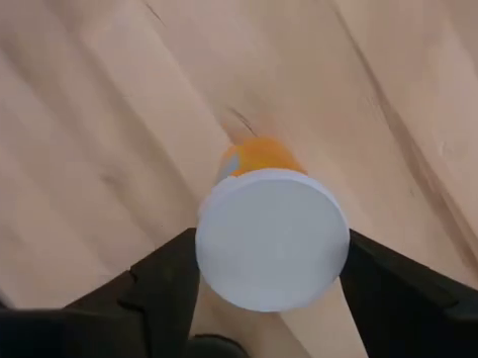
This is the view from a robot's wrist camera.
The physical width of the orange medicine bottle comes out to 4.3 cm.
